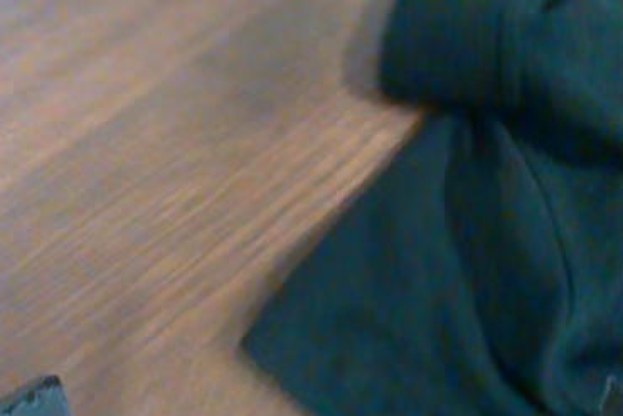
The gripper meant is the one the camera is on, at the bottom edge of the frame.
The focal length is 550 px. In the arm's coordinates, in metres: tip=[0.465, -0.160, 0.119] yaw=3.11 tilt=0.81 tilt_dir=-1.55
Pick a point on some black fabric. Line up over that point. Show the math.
Black fabric: at (612, 224)
Going straight down, the gripper lands at: (350, 407)
Gap right in the picture ≈ 0.104 m
Gap up in the picture ≈ 0.069 m
Picture right, in the arm's axes = (cos(yaw), sin(yaw)) = (cos(3.11), sin(3.11)) = (-1.000, 0.032)
Picture up, in the arm's axes = (-sin(yaw), cos(yaw)) = (-0.032, -1.000)
Move = gap right × picture right + gap up × picture up = 0.104 × (-1.000, 0.032) + 0.069 × (-0.032, -1.000) = (-0.106, -0.066) m
New position = tip + move = (0.465, -0.160) + (-0.106, -0.066) = (0.359, -0.226) m
Distance to move = √((-0.106)² + (-0.066)²) = 0.125 m
Lined up before the move (within 0.02 m)? 0.125 ≥ 0.02, so no
